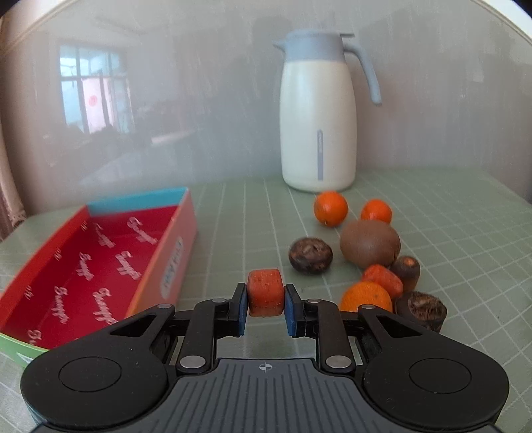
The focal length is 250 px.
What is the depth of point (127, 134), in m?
0.43
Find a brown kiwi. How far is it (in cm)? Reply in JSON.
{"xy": [368, 242], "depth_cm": 20.8}
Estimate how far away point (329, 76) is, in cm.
30.3
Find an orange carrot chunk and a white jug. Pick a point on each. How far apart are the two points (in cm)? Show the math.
Orange carrot chunk: at (265, 283), depth ≈ 12.7 cm
White jug: at (316, 101), depth ≈ 32.0 cm
Difference across the image ≈ 22.6 cm
Depth difference = 32.0 - 12.7 = 19.3 cm
Distance = √(difference across the image² + depth difference²) = √(22.6² + 19.3²) = 29.7 cm
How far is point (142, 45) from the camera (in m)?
0.35
